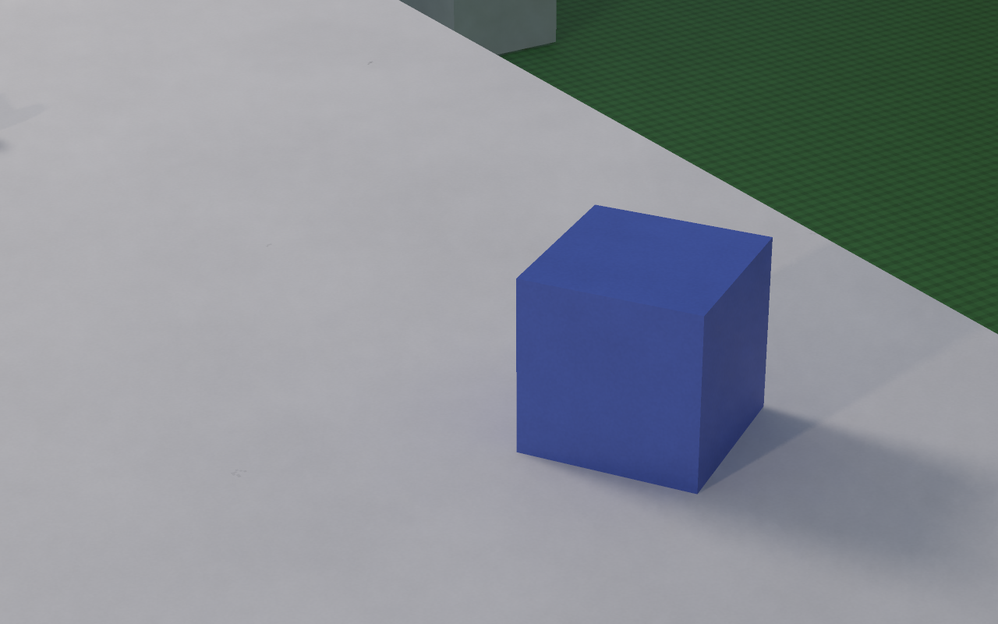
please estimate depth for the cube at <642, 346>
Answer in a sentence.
I'd say 498mm.
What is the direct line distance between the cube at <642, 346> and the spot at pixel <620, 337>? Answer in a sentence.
They're about 6mm apart.
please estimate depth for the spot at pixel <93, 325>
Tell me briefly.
586mm from the camera.
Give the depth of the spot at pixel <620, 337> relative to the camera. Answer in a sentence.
The spot at pixel <620, 337> sits about 500mm away.
